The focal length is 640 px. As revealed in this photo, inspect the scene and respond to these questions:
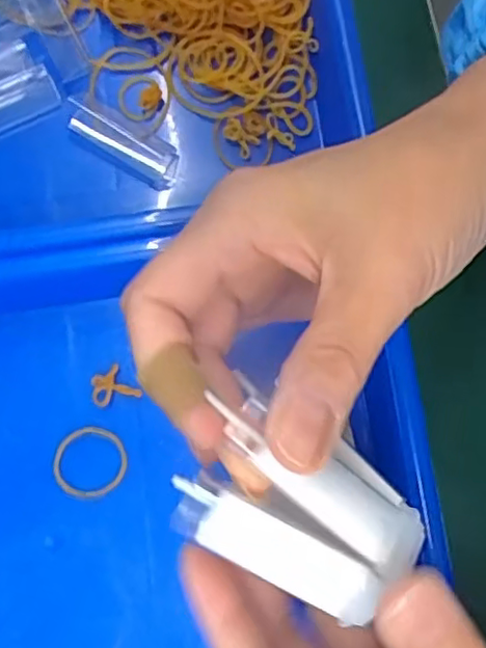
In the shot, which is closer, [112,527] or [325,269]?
[325,269]

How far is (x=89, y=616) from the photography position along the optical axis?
10.79 inches

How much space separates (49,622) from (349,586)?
161 millimetres

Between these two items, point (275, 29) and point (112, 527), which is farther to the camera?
point (275, 29)

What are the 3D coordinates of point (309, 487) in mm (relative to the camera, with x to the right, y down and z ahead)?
(18, 44, 169)

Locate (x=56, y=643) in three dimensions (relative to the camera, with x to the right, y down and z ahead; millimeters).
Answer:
(-80, 138, 270)

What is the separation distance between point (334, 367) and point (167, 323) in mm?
48

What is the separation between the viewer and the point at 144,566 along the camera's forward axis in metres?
0.28

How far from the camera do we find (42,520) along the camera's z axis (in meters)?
0.28

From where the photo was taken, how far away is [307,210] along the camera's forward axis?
18.2 cm

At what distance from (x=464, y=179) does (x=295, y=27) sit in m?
0.18

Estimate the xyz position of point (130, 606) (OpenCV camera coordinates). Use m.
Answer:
(-0.049, 0.124, 0.276)

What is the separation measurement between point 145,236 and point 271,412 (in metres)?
0.14

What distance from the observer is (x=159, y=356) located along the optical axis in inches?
6.88

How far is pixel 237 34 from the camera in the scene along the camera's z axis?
0.32m

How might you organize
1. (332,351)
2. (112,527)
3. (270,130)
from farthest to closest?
(270,130) > (112,527) > (332,351)

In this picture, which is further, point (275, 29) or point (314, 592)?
point (275, 29)

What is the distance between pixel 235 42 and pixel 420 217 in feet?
0.59

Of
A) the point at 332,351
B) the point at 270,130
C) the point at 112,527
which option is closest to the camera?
the point at 332,351

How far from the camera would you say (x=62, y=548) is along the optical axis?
27.9 cm

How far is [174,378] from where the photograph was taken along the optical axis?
17.3cm

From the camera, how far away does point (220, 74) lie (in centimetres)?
31.3

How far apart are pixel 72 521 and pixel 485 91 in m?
0.23
